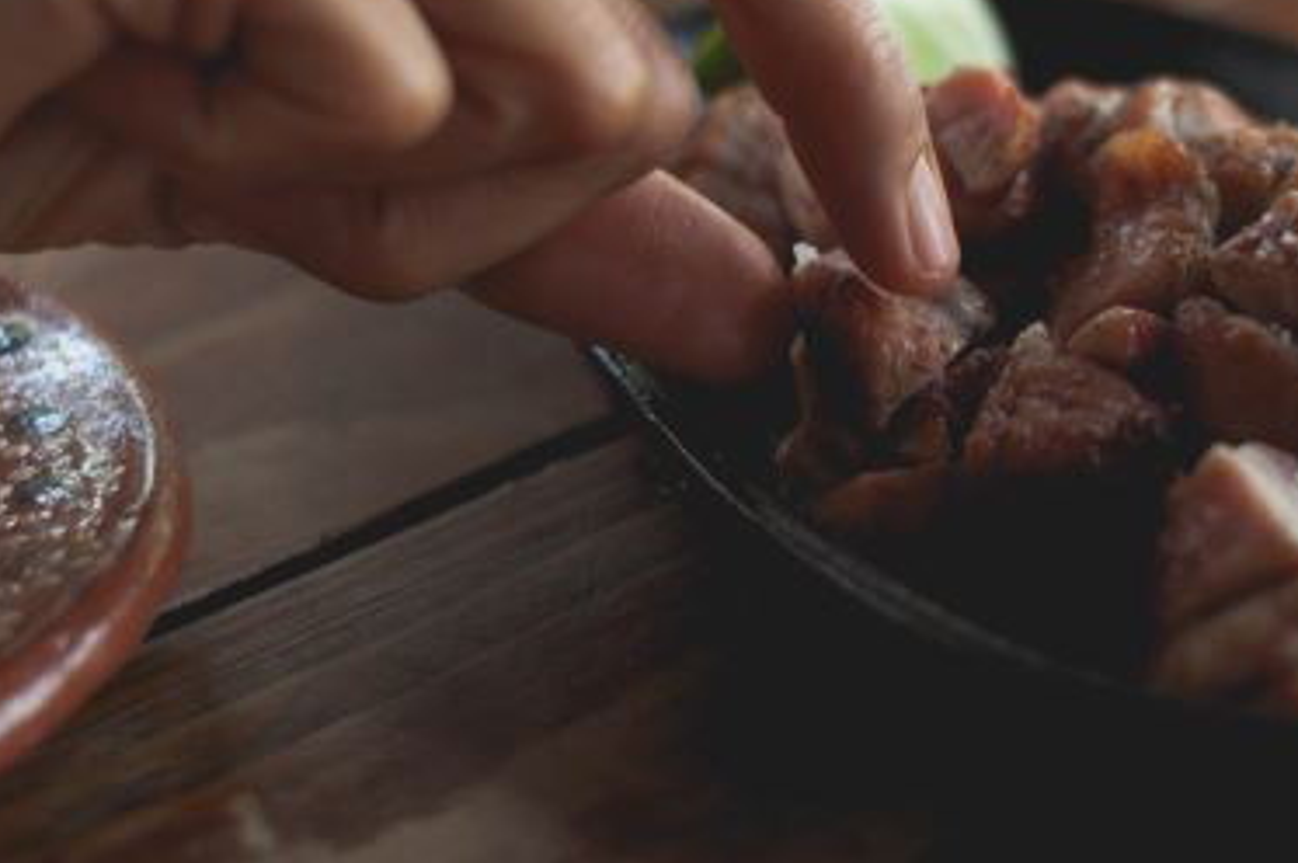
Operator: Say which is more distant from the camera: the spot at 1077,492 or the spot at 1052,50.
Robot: spot at 1052,50
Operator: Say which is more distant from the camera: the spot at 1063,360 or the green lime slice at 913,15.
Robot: green lime slice at 913,15
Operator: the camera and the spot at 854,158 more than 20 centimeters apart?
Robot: yes
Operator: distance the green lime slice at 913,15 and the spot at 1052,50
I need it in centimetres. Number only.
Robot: 4
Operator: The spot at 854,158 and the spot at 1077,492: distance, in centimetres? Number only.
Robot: 5
